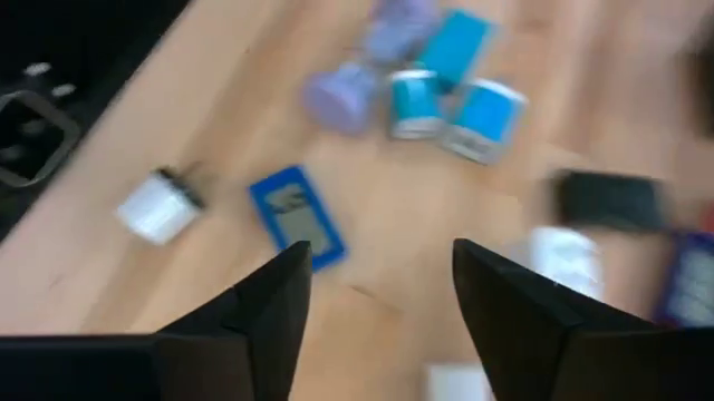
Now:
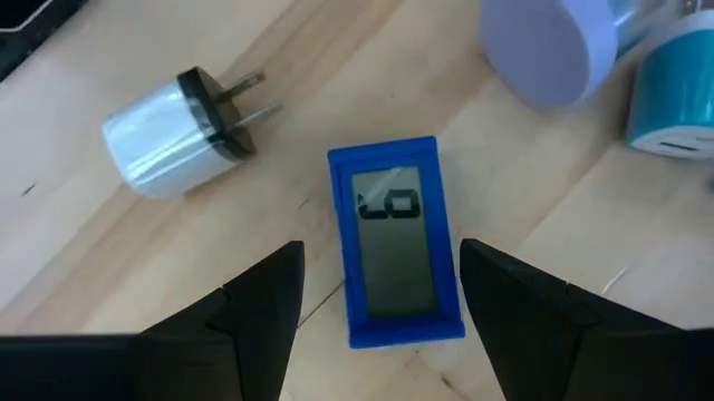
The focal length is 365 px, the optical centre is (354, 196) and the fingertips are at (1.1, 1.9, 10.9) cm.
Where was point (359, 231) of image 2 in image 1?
[278, 222]
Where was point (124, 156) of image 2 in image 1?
[135, 222]
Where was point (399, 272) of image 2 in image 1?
[308, 236]
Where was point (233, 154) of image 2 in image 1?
[197, 207]
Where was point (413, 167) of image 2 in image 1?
[296, 181]
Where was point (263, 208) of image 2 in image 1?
[221, 234]
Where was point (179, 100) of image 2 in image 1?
[158, 182]
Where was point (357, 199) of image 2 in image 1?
[271, 207]
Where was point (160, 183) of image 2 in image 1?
[160, 231]
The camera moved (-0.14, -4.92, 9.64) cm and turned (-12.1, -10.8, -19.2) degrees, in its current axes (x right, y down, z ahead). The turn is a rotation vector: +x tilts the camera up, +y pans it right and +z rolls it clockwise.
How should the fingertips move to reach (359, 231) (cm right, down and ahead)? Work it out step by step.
In image 1: (278, 222)
Lens distortion: small
With the camera's turn undone = (278, 222) rotated by (12.1, 10.8, 19.2) degrees = (355, 131)
Disparity in y = 131 - 231 = -100 px
Pixels from centre = 131 - 196 = -65 px
Depth = (focal length * move down - pixels from centre * move ahead) / disparity = (365 * (-4.92) - (-65) * 9.64) / (-100) = (-1795.8 - (-626.6)) / (-100) = -1169.2 / (-100) = 11.7 cm
Right of the camera = (x - centre x) * depth / focal length = (359 - 354) * 11.7 / 365 = 0.2 cm
Down from the camera = (y - centre y) * depth / focal length = (231 - 196) * 11.7 / 365 = 1.1 cm
Offset = (right, down, depth) - fingertips = (0.2, 1.1, 11.7) - (1.1, 1.9, 10.9) = (-0.9, -0.8, 0.8) cm
If I closed now, would that point be between the fingertips? maybe
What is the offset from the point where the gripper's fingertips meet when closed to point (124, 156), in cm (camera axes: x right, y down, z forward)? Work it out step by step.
In image 1: (135, 222)
Lens distortion: small
With the camera's turn undone = (135, 222) rotated by (12.1, 10.8, 19.2) degrees = (230, 88)
Disparity in x = 230 - 124 = 106 px
Pixels from centre = 230 - 354 = -124 px
Depth = (focal length * move right - pixels from centre * move ahead) / disparity = (365 * (-0.14) - (-124) * 9.64) / 106 = (-51.1 - (-1195.36)) / 106 = 1144.26 / 106 = 10.8 cm
Right of the camera = (x - centre x) * depth / focal length = (124 - 354) * 10.8 / 365 = -6.8 cm
Down from the camera = (y - centre y) * depth / focal length = (156 - 196) * 10.8 / 365 = -1.2 cm
Offset = (right, down, depth) - fingertips = (-6.8, -1.2, 10.8) - (1.1, 1.9, 10.9) = (-7.9, -3.1, -0.1) cm
If I closed now, would that point be between the fingertips? no
